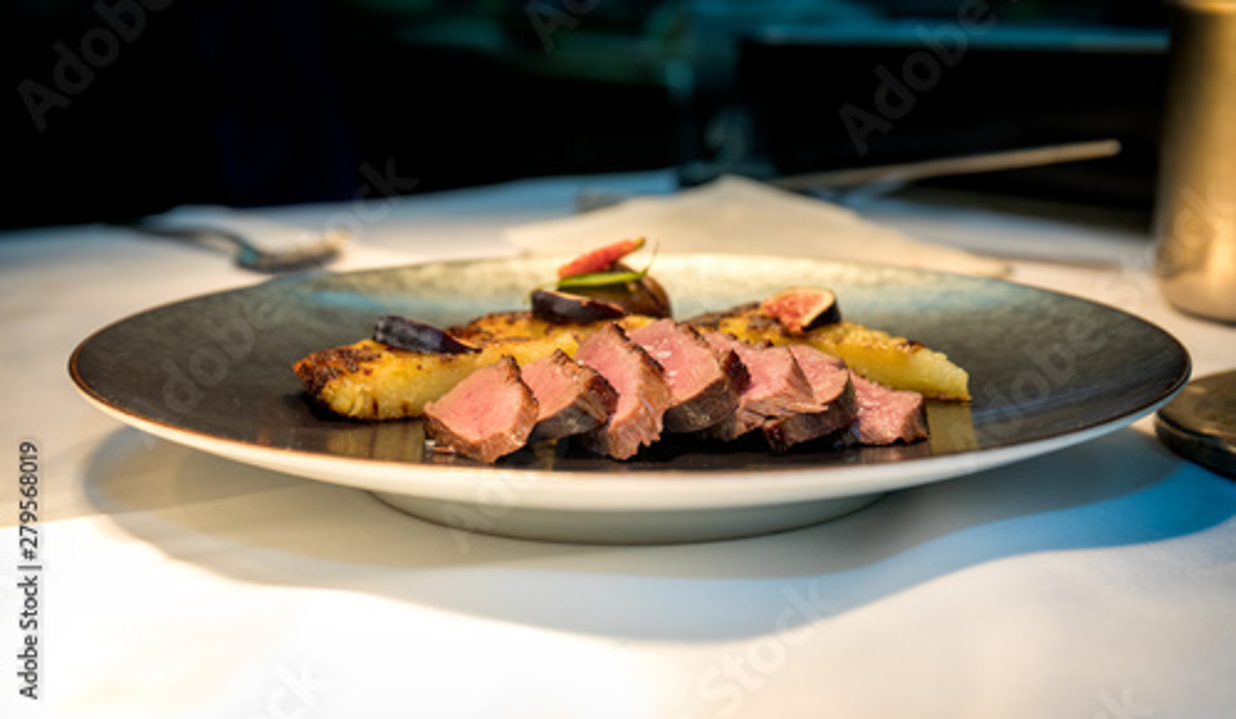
Input: Depth of the white napkin from the viewer (m)? No need to be exact. Just the number.
Output: 0.67
Input: Who is nearer to the camera, the sliced meat at (x=629, y=389) or the fork at (x=250, y=238)?
Output: sliced meat
Input: Can you tell me whether the spot at (x=1081, y=107) or the spot at (x=629, y=547) is closer to the camera?
Output: spot at (x=629, y=547)
Input: How far is the fig slice at (x=416, y=337) from where the picture was taken (m)? No need to be exact. Just the number.
Output: 0.46
Input: Estimate the camera's range to the spot at (x=352, y=579). [m] No need to be exact. Just the number.
Output: 0.40
Input: Guess how far the spot at (x=559, y=438) is from the lens. [m] No need to be exact. Just the number.
Output: 0.42
